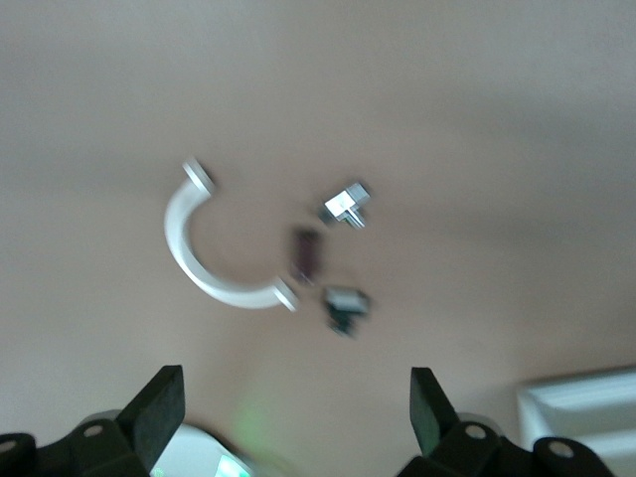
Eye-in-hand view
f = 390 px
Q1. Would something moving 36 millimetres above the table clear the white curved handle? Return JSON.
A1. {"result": true}

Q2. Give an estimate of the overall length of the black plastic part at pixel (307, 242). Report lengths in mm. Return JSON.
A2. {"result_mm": 68}

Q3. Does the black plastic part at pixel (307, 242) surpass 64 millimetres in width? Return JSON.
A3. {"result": false}

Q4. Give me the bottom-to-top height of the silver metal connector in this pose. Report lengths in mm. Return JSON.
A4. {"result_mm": 17}

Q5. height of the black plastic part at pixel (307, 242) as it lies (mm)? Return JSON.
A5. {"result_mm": 18}

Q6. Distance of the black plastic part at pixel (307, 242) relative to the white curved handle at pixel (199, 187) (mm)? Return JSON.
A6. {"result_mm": 135}

